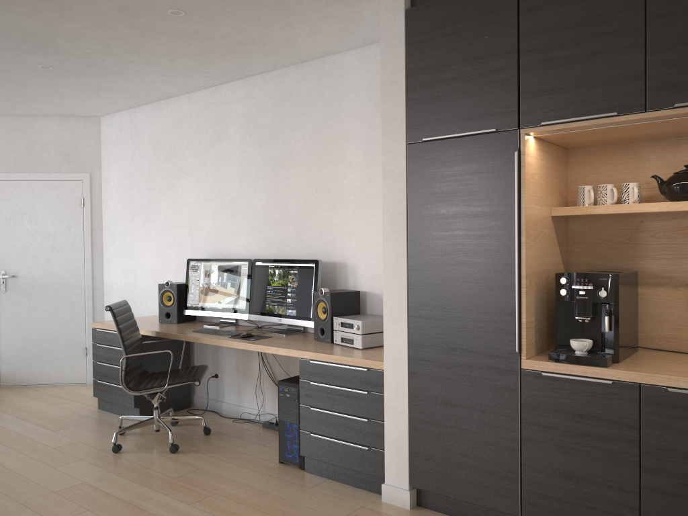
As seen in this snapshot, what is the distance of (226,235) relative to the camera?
486 cm

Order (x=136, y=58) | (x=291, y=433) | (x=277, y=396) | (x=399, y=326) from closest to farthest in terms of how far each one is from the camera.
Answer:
(x=399, y=326), (x=291, y=433), (x=136, y=58), (x=277, y=396)

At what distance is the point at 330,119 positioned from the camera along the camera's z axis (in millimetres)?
4158

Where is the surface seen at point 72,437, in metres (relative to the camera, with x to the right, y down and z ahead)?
(-1.97, 1.31, 4.34)

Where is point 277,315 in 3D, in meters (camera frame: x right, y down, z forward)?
(-0.48, 0.41, 4.29)

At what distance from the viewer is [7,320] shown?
593 cm

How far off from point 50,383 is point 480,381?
15.8 feet

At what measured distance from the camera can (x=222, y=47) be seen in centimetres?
395

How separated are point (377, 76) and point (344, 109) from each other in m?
0.33

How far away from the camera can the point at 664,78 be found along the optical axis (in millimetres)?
2336

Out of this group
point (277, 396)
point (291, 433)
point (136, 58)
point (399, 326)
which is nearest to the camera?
point (399, 326)

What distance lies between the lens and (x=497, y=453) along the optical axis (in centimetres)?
281

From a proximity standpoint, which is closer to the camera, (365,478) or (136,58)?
(365,478)

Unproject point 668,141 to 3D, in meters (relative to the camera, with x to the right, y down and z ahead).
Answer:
(1.56, -0.56, 2.86)

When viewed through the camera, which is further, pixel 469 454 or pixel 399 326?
pixel 399 326

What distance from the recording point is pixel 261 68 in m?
4.43

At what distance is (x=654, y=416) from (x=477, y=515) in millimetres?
1021

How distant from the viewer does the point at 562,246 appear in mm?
3090

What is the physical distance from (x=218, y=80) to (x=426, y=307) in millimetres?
2785

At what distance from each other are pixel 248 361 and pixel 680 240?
3158 mm

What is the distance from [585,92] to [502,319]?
1058 millimetres

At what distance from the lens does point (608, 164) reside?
9.94 ft

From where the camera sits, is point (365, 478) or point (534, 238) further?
point (365, 478)
